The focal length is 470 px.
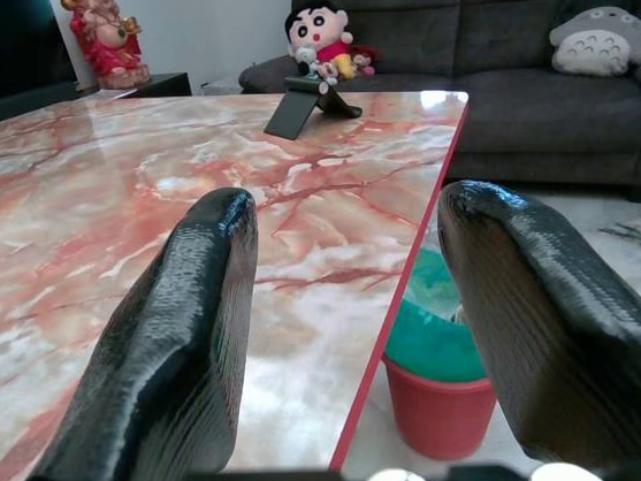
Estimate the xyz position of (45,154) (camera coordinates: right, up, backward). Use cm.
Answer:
(-39.0, 12.1, -64.9)

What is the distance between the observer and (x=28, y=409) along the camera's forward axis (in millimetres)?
239

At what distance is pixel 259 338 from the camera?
0.884 feet

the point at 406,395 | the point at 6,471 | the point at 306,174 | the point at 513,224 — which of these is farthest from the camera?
the point at 406,395

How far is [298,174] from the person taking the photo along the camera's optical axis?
0.479 metres

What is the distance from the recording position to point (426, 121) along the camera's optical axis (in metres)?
0.593

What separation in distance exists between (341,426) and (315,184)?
10.82 inches

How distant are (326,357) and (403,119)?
434mm

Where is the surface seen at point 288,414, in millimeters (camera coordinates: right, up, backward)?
(-16, -83, -222)

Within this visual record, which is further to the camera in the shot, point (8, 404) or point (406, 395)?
point (406, 395)

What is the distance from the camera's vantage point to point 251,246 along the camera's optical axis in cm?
9.4

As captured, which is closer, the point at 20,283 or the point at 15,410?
the point at 15,410

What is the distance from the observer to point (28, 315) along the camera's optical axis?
309mm

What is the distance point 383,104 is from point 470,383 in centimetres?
48.4

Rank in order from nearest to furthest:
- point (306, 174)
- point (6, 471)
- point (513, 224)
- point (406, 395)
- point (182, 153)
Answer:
1. point (513, 224)
2. point (6, 471)
3. point (306, 174)
4. point (182, 153)
5. point (406, 395)

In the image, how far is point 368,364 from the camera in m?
0.247

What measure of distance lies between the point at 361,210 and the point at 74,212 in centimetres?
28.3

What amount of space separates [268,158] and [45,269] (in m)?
0.258

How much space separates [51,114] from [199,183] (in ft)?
1.966

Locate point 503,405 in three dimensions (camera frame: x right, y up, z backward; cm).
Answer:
(3.1, -2.8, -8.0)

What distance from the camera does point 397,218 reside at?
37.8 cm

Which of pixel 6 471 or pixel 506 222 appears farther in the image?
pixel 6 471

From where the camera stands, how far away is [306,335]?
0.269 m
